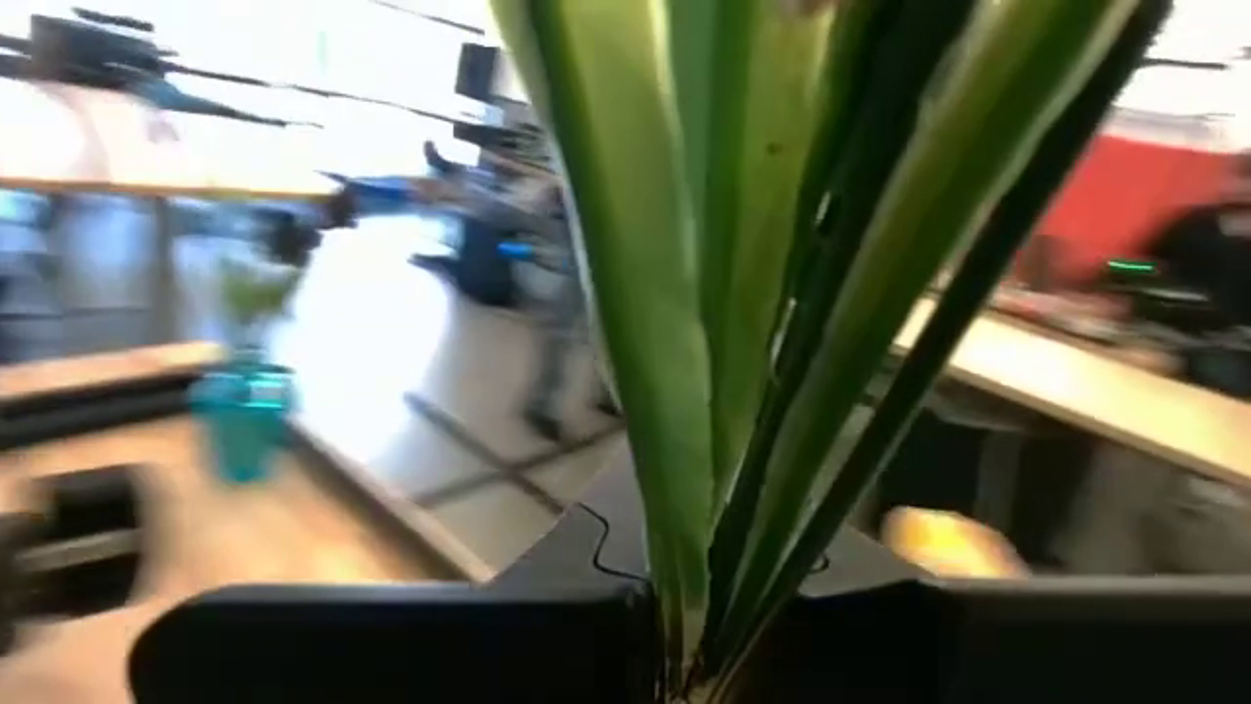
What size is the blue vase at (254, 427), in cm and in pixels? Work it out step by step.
Real span ≈ 11.6 cm
Edges: (231, 359), (269, 472)
Apparent span = √((269 - 231)² + (472 - 359)²) = 119 px
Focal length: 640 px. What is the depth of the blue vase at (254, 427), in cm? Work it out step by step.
Distance = focal length × real span / apparent span = 640 × 11.6 / 119 = 62.4 cm
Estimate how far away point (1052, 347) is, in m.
2.147
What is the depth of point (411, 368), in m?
2.885
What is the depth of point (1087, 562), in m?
2.334
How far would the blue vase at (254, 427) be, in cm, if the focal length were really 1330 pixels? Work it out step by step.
Distance = focal length × real span / apparent span = 1330 × 11.6 / 119 = 129.6 cm
